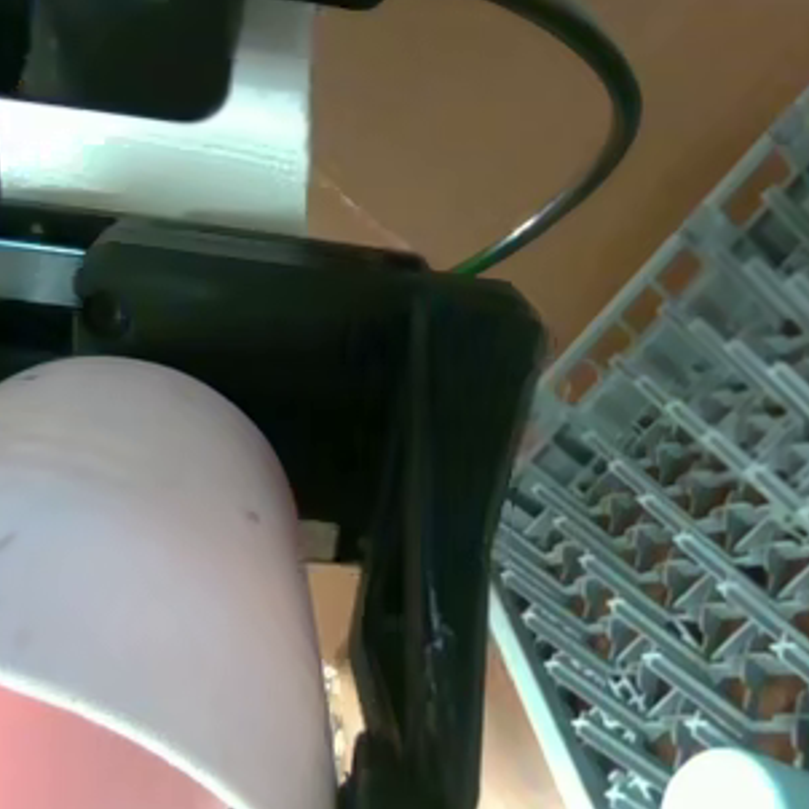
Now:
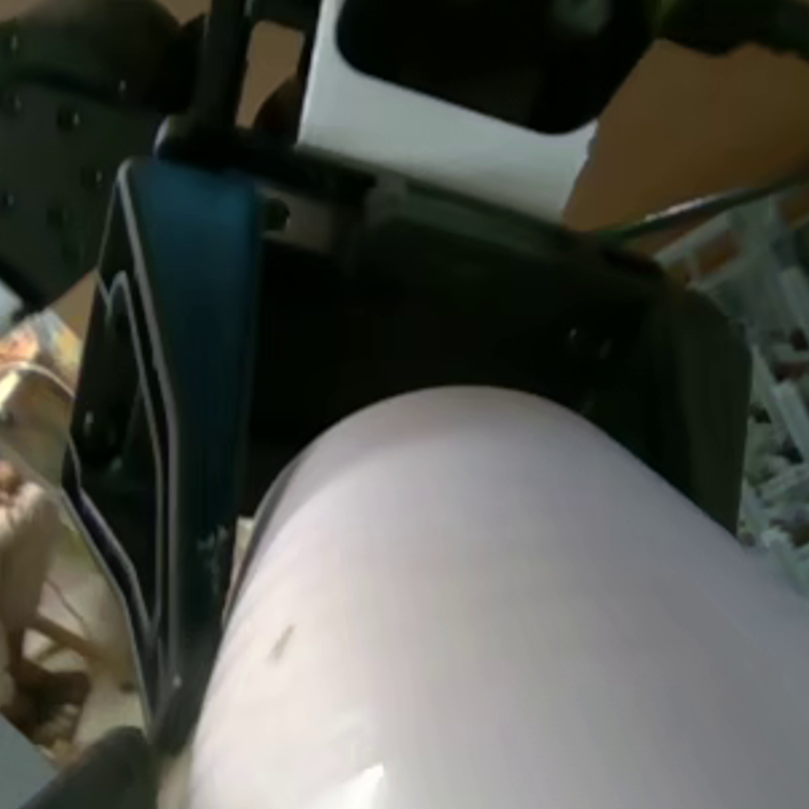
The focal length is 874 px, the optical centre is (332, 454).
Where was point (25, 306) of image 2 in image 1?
moved
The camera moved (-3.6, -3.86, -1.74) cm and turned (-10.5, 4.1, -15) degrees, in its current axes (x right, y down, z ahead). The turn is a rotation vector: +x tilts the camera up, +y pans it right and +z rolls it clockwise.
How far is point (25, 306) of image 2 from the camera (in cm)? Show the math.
Same point in image 1: it moved, so can't triangulate
Depth by eye ≈ 23.7 cm
